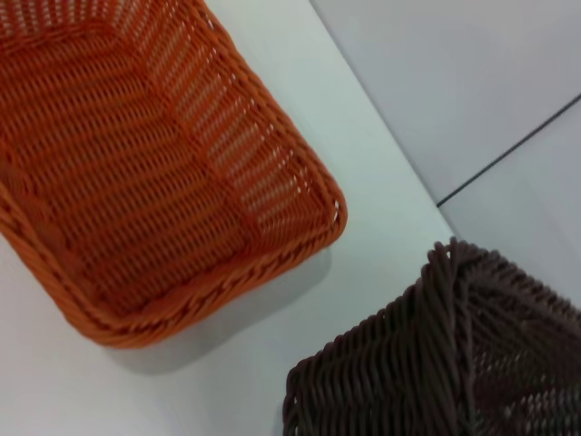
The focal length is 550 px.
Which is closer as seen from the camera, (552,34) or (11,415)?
(11,415)

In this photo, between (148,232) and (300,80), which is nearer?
(148,232)

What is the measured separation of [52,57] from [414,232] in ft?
1.141

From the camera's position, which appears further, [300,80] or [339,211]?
[300,80]

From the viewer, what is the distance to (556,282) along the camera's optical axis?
496 mm

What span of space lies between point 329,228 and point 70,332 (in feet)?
0.594

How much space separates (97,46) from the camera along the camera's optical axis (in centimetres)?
45.4

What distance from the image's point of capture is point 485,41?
0.481 meters

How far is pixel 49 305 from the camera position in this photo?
0.359 meters

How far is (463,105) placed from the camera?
0.517 meters

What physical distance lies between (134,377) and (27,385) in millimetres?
63

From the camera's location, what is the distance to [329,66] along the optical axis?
583 mm

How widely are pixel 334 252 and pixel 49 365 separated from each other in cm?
23.7

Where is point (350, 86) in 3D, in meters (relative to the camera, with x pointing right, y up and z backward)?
(0.057, 0.141, -0.584)

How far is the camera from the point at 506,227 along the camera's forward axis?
0.521 m

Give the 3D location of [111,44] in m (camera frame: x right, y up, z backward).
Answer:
(-0.154, 0.145, -0.460)

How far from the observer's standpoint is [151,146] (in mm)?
434

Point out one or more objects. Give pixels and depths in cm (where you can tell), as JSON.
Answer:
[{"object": "brown basket", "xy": [427, 362]}, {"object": "orange basket", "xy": [137, 173], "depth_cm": 41.6}]
